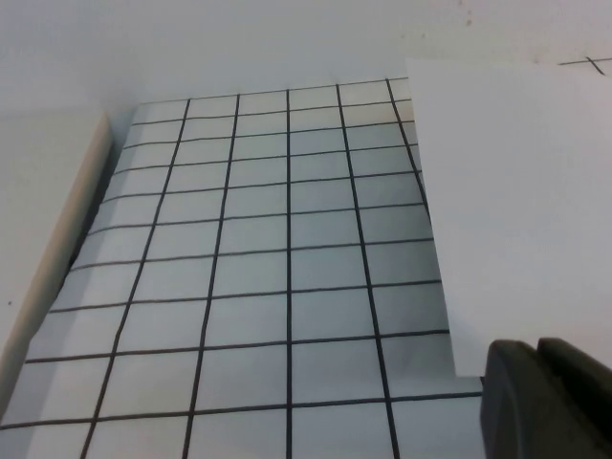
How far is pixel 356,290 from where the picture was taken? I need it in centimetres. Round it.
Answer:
36 centimetres from the camera.
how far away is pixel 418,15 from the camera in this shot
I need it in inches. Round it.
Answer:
That's 21 inches.
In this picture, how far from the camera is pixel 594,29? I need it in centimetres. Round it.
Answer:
56 centimetres from the camera.
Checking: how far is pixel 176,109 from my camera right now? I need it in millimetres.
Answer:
Around 571 millimetres.
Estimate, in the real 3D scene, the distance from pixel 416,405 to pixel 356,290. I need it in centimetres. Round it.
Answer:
9 centimetres or so.
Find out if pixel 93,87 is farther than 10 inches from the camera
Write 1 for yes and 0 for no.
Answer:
1
